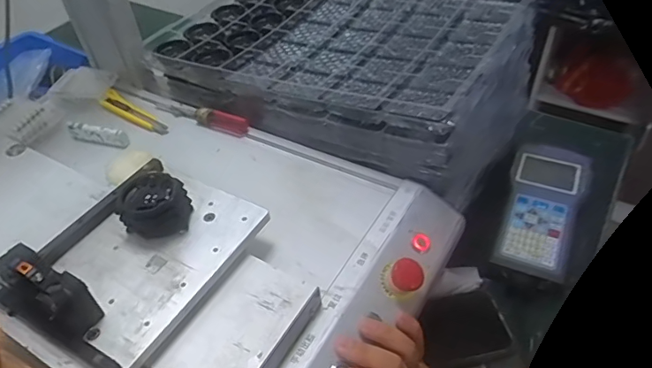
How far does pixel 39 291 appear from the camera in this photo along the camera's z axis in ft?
1.141

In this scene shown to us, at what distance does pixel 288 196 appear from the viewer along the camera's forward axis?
51.3cm

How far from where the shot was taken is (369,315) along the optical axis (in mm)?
419

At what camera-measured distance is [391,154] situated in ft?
1.681

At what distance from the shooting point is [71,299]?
0.348 meters

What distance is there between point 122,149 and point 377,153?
301mm

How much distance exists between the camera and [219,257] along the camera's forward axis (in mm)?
415

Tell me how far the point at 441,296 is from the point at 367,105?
0.767ft

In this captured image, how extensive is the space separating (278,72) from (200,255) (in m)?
0.271

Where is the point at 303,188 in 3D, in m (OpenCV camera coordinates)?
(-0.024, 0.005, 0.522)

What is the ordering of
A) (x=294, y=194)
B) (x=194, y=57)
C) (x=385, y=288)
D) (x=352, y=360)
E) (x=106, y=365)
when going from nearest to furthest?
(x=106, y=365), (x=352, y=360), (x=385, y=288), (x=294, y=194), (x=194, y=57)

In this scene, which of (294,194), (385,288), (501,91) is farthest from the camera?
(501,91)

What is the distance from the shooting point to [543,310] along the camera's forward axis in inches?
21.73

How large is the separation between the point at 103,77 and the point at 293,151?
0.998 ft

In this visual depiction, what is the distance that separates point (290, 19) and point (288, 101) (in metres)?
0.184

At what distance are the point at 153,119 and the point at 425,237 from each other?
14.38 inches

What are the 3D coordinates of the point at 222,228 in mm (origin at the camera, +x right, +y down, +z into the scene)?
(-91, 39, 436)

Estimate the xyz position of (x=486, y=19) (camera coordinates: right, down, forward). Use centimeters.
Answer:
(19.7, -20.1, 60.9)

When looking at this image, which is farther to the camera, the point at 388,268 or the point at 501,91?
the point at 501,91

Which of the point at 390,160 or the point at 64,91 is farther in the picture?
the point at 64,91

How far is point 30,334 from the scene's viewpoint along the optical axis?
372mm

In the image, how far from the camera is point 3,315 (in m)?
0.385

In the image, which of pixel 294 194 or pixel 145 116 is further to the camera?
pixel 145 116
